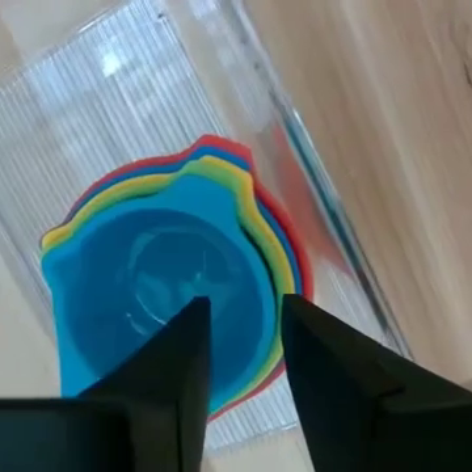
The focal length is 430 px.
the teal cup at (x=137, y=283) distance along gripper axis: 18 mm
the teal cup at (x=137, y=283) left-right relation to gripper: Left
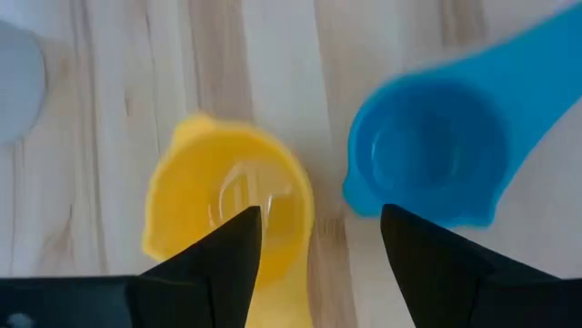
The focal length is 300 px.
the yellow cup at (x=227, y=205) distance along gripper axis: 53 mm
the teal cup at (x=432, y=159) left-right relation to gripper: Right
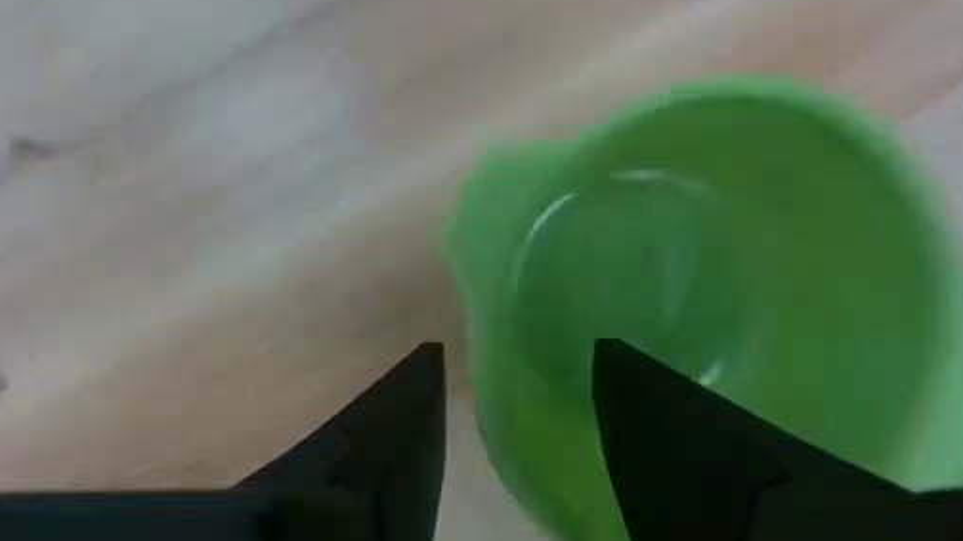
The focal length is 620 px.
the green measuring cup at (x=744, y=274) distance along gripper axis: 20 mm
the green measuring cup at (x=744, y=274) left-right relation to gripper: Right
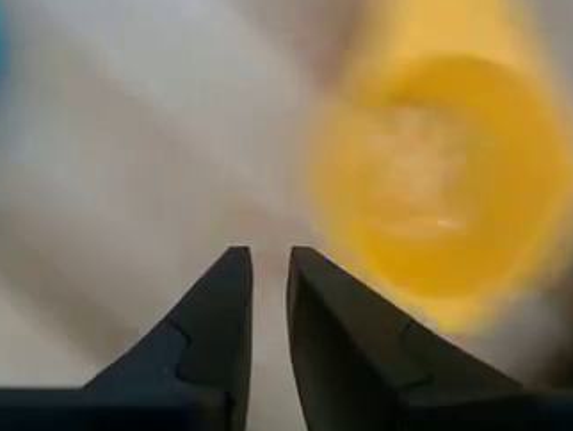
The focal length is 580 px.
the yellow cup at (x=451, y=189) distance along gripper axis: 107 mm
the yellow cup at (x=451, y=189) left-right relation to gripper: Right
